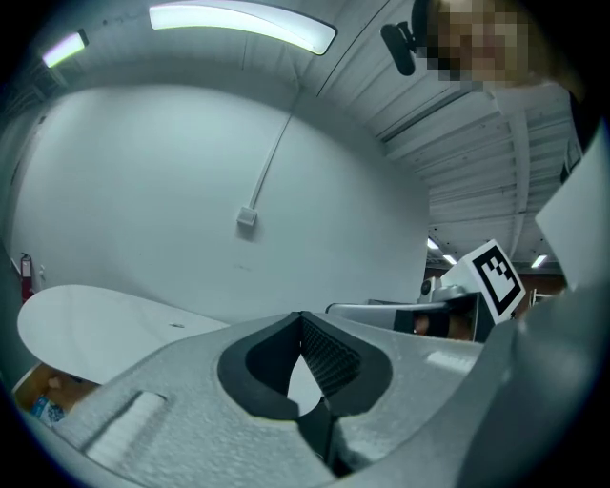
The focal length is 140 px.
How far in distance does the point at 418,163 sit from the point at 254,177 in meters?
1.869

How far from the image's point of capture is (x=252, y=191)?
75.4 centimetres

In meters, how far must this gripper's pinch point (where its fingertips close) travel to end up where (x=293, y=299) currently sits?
0.780

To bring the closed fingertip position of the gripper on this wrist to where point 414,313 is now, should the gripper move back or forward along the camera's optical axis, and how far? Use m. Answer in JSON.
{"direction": "back", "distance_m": 0.020}

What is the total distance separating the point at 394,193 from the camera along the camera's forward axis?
1247 millimetres

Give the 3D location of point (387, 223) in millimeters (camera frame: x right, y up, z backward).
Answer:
(755, 178, -1180)

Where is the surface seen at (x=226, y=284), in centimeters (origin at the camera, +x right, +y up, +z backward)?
(-40.7, -21.9, -69.1)

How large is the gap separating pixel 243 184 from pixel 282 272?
21.50 inches

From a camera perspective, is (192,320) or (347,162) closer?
(192,320)

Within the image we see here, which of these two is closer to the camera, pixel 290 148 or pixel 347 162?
pixel 290 148

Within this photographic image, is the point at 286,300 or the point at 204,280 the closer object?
the point at 204,280

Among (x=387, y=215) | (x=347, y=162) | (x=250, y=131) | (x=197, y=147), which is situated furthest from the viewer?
(x=387, y=215)

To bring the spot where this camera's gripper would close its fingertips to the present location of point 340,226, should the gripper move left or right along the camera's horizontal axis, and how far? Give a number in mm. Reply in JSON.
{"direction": "right", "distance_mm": 250}

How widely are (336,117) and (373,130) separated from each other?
0.433 meters

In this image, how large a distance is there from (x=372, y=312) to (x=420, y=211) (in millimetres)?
2003

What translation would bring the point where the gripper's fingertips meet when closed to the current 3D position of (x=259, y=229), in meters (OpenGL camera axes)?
(-0.248, 0.130, -0.658)

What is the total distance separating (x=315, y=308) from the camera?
2.912ft

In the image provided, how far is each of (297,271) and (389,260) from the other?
87.5 centimetres

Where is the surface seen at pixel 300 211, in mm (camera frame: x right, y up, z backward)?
(-17, 196, -862)

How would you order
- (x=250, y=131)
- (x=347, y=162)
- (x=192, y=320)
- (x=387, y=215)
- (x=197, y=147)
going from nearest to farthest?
(x=192, y=320) → (x=197, y=147) → (x=250, y=131) → (x=347, y=162) → (x=387, y=215)

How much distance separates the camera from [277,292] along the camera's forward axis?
2.615 ft

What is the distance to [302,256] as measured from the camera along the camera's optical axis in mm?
860

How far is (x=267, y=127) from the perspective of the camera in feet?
2.588

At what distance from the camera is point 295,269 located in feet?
2.764

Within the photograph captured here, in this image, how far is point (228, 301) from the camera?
0.689 m

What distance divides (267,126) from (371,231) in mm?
1086

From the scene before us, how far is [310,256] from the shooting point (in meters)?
0.880
